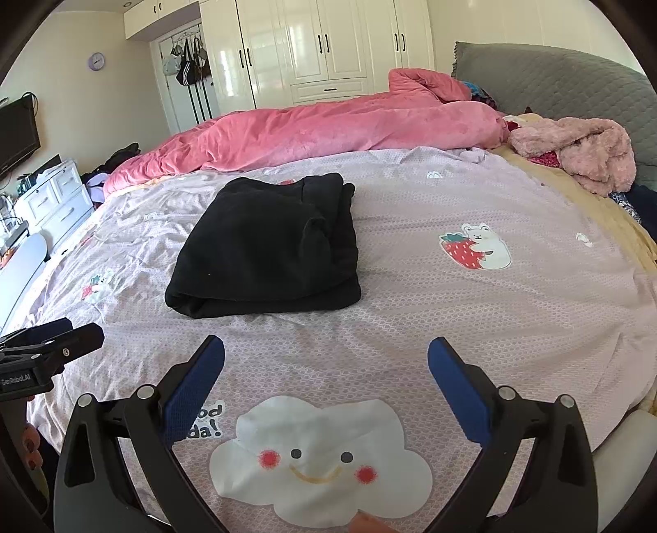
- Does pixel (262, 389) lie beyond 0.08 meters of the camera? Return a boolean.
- True
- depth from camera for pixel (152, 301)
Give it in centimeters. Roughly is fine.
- 27 centimeters
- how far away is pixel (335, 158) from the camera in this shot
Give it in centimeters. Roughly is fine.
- 50 centimeters
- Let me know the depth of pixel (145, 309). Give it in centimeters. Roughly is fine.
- 26 centimeters
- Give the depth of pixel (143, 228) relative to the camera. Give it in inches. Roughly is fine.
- 17 inches
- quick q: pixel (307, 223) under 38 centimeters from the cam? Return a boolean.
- True
